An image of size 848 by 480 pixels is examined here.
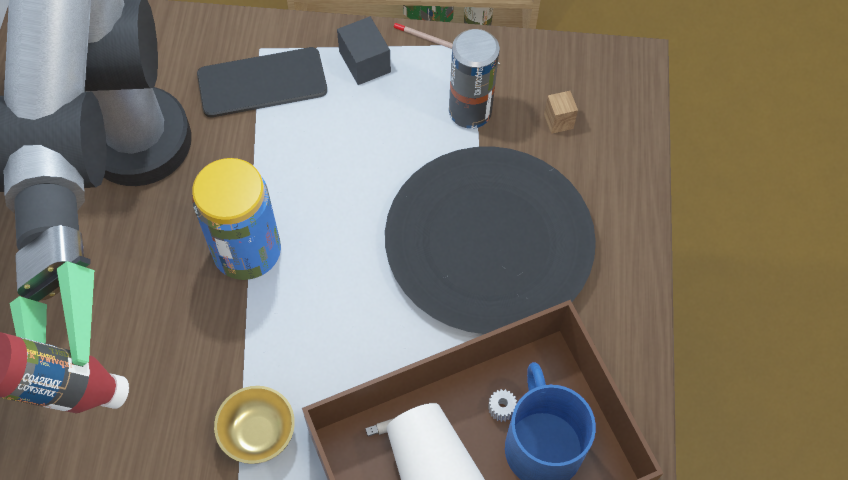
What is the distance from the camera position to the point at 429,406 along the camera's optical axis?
1072mm

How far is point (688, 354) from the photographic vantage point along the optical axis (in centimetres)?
214.1

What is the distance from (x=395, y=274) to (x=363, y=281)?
40 mm

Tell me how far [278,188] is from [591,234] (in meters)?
0.370

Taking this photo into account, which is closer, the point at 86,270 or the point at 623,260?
the point at 86,270

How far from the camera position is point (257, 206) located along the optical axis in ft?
3.585

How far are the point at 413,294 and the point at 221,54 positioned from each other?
418mm

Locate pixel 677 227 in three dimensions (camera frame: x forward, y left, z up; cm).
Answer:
(227.1, -53.9, 2.7)

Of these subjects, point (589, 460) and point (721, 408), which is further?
point (721, 408)

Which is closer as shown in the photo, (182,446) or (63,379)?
(63,379)

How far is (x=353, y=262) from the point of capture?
122.1 centimetres

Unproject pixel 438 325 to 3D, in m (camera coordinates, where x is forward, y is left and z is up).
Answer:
(1.187, -0.016, -0.095)

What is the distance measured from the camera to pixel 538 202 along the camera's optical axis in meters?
1.251

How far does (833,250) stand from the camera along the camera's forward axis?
88.59 inches

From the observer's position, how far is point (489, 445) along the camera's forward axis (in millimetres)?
1123

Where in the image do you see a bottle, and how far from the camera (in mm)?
[55, 377], 898 mm

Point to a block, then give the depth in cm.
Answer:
[560,112], 127.0 cm

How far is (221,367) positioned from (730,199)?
4.785 ft

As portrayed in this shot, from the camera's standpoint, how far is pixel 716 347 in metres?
2.148
